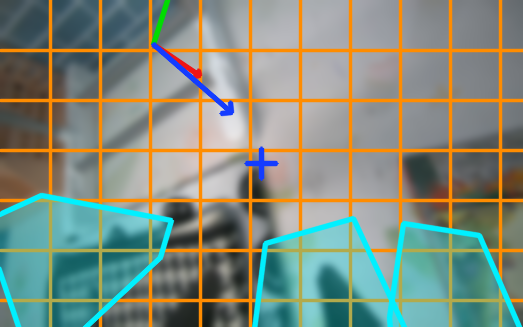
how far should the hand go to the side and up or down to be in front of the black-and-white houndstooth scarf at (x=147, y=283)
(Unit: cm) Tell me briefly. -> About 15.0 centimetres left and 14.1 centimetres down.
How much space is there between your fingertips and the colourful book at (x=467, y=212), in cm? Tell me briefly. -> 20.0 centimetres.
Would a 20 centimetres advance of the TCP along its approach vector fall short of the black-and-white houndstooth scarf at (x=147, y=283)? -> no
